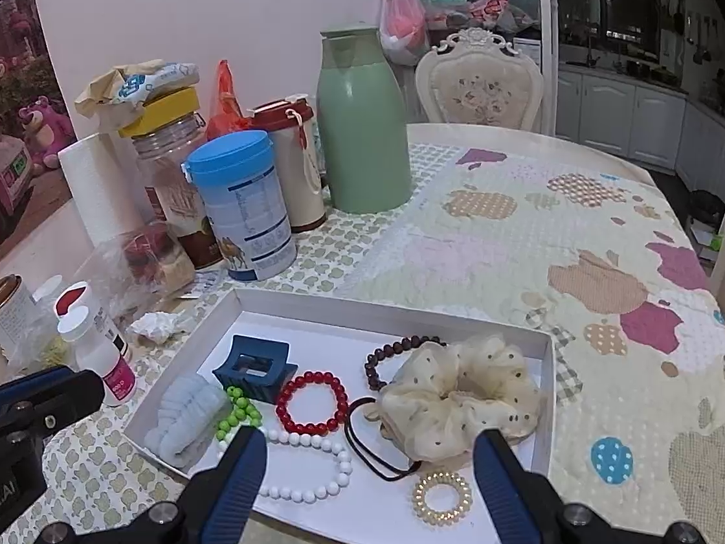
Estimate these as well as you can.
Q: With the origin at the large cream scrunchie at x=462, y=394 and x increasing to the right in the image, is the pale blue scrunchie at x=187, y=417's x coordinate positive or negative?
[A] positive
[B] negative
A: B
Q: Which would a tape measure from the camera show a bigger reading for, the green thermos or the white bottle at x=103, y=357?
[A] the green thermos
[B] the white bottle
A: A
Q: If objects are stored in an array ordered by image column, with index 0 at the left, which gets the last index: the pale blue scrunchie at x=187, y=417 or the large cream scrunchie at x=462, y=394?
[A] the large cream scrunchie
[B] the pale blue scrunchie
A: A
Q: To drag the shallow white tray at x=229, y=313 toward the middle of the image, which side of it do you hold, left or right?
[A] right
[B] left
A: A
